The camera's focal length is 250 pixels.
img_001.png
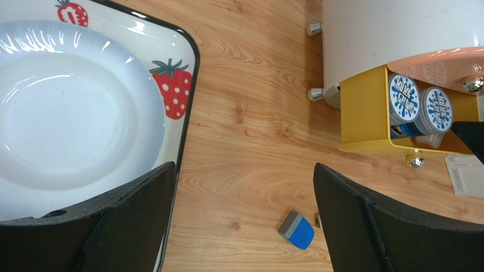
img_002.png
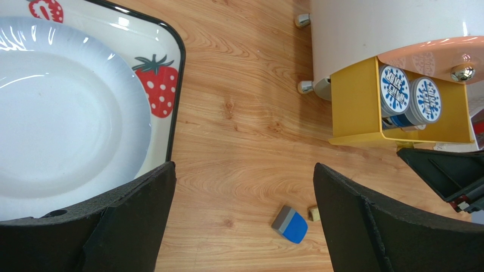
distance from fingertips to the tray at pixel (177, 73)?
~236 mm

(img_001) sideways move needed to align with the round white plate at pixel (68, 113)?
203 mm left

